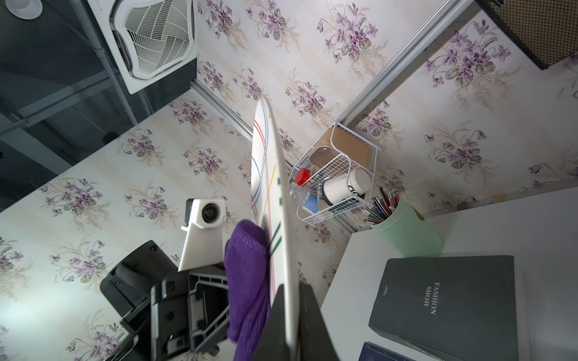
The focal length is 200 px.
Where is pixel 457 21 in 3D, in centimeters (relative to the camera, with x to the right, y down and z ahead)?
(30.2, -26.7, 36.7)

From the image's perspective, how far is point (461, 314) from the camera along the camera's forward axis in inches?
13.87

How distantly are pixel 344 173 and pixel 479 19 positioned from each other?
0.37 m

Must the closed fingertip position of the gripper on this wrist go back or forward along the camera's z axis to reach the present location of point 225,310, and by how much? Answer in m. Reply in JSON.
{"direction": "forward", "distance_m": 0.083}

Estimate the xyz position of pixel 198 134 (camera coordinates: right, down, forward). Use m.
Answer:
(-0.381, -0.173, 0.835)

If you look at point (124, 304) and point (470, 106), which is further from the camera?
point (470, 106)

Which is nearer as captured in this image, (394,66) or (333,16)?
(394,66)

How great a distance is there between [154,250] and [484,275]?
538mm

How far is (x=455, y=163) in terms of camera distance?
52.1 cm

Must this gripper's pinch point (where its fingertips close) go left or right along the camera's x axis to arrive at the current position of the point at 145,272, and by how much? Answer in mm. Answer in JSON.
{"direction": "left", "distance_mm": 183}

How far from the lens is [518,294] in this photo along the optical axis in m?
0.32

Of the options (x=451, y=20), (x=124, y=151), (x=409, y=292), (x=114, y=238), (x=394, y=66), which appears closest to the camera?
(x=451, y=20)

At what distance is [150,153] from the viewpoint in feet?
2.43

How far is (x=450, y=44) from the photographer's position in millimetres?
391

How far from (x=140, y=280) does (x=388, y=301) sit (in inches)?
20.03

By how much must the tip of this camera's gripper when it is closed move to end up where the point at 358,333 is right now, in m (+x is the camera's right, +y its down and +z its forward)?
(0.183, 0.342, 0.459)

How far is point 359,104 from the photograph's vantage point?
0.52 m

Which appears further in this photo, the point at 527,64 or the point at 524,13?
the point at 527,64

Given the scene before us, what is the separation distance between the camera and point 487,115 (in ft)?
1.40

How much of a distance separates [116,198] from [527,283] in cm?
102.5

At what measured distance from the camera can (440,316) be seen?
1.237 feet

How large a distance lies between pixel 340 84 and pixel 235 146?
20.08 inches

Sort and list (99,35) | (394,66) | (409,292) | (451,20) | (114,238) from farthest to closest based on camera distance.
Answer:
(99,35)
(114,238)
(409,292)
(394,66)
(451,20)

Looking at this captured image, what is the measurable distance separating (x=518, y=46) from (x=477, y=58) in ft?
0.42

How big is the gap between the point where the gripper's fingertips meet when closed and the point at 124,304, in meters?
0.27

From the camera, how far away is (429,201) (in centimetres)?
63.7

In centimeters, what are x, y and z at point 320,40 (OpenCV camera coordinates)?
(7.4, -33.2, 51.7)
